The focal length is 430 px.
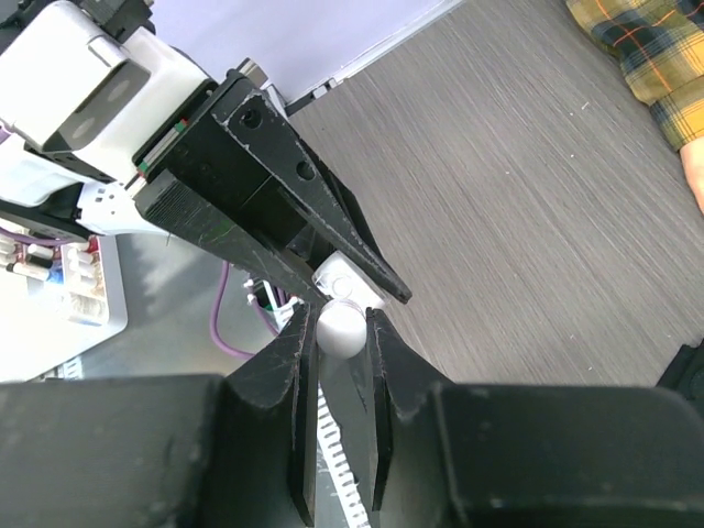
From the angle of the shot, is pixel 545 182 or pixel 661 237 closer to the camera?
pixel 661 237

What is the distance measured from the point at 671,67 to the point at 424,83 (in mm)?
281

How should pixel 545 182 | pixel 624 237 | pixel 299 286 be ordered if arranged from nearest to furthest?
1. pixel 299 286
2. pixel 624 237
3. pixel 545 182

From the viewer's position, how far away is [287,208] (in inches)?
9.38

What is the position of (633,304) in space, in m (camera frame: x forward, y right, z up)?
(0.430, 0.281, -0.041)

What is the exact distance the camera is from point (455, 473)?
0.033 metres

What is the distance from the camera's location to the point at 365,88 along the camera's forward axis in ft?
2.054

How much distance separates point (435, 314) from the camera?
498mm

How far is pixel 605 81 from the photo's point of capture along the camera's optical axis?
503 millimetres

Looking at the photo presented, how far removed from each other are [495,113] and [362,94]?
19.5cm

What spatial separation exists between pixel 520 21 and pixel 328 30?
0.272 m

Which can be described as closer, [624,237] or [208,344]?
[624,237]

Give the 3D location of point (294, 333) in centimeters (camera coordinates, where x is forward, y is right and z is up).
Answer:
(11.3, -1.5, -1.8)

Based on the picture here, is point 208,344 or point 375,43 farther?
point 375,43

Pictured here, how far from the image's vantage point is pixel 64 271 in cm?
65.5

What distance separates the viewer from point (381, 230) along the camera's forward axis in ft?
1.809

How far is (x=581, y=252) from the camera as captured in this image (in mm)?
461

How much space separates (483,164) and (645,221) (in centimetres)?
18.4

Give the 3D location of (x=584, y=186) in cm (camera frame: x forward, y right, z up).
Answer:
(47.8, 25.8, 8.6)

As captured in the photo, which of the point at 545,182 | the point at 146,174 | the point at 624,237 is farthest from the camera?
the point at 545,182

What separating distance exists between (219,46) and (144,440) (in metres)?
0.673

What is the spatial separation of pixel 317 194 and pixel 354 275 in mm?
41

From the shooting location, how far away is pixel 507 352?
0.458 m
